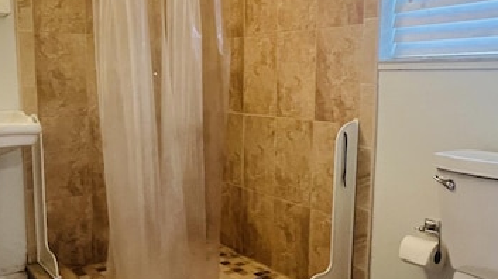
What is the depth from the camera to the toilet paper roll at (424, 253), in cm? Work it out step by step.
Edges: (398, 254), (443, 255)
Physical span parallel to the image plane: about 15.3 cm
Span in pixels = sqrt((443 - 398)^2 + (255 - 254)^2) = 45 px
Focal length: about 480 px
Distance = focal length * physical span / span in pixels = 480 * 15.3 / 45 = 163.2 cm
